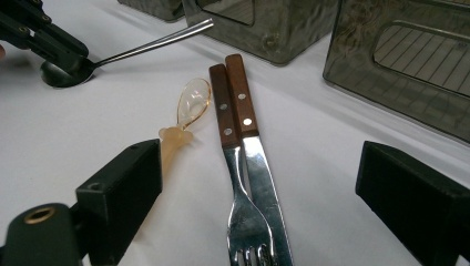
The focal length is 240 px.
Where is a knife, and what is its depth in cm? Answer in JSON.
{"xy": [263, 195], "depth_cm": 14.3}
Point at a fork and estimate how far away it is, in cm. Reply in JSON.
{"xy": [248, 231], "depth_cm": 13.0}
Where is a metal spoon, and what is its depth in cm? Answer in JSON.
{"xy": [58, 79], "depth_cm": 24.0}
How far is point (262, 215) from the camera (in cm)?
13.5
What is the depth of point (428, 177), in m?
0.068
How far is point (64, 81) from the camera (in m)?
0.240
